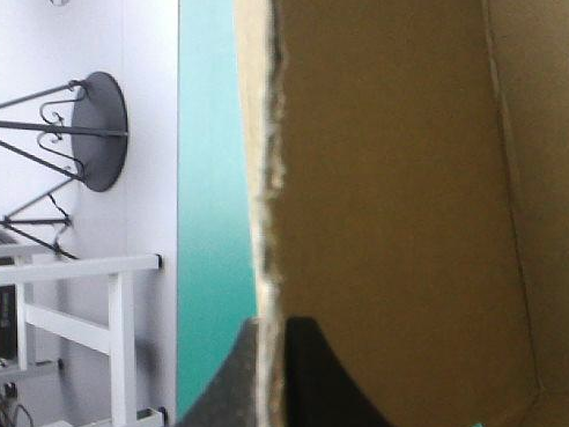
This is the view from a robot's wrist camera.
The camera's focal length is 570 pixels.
lens-to-surface at x=224, y=344 distance	0.504 m
the surface at x=199, y=5 z-depth	0.521 m
distance from the surface at x=564, y=46 to the surface at x=193, y=37	0.359 m
far object the surface at x=186, y=1 vs the surface at x=564, y=46	The surface at x=186, y=1
true distance the surface at x=311, y=390 to the surface at x=199, y=5	0.492 m
the surface at x=193, y=37 camera range	0.529 m
foreground pick, the surface at x=311, y=390 vs the surface at x=201, y=295	The surface at x=311, y=390
